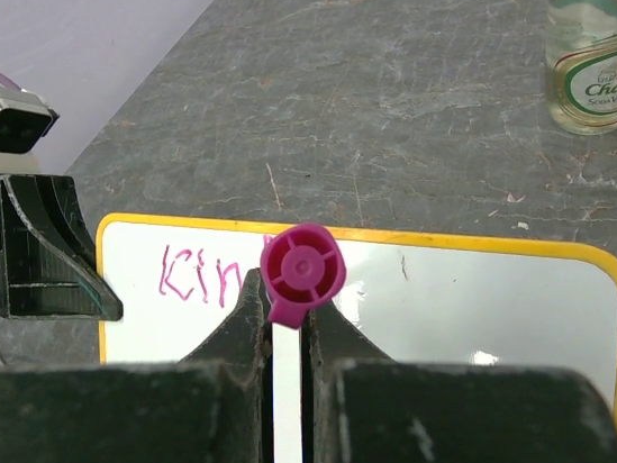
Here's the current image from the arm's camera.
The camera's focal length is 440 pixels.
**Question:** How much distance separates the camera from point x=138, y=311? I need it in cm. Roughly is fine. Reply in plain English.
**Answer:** About 28 cm.

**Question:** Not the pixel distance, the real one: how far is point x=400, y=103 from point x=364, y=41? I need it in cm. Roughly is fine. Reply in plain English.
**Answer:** approx 12 cm

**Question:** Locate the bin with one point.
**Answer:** I'd need a view that shows the bin, and this one doesn't.

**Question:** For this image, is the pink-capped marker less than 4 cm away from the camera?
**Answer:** No

